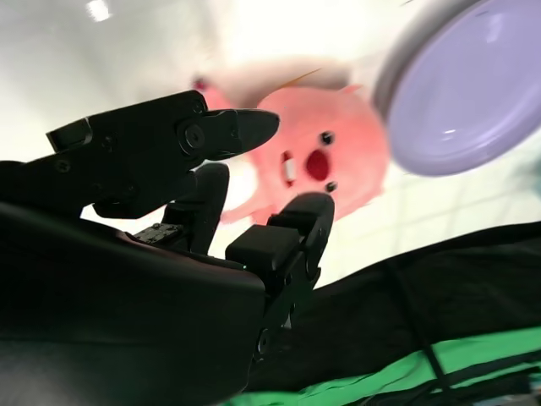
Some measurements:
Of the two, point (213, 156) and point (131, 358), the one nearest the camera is point (131, 358).
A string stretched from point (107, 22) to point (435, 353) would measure thirty-four inches.
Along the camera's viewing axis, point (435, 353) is thirty inches out.
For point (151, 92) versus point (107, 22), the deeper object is point (151, 92).
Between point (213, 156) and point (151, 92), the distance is eight inches.
